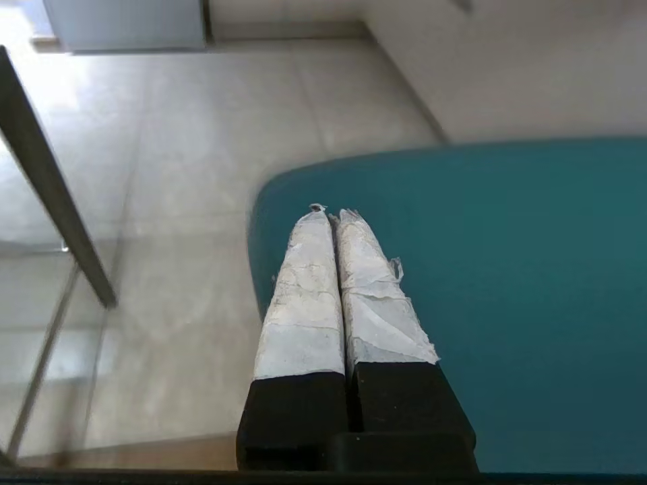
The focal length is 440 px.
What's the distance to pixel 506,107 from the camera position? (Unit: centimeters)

I'd estimate 106.9 cm.

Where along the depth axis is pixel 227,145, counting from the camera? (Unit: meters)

Roughly 1.413 m from the viewpoint.

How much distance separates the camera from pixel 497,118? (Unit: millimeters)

It's roughly 1108 mm from the lens.

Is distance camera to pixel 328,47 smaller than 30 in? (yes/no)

no

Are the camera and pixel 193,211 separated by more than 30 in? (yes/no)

yes

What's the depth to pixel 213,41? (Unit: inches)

Roughly 76.9 in.

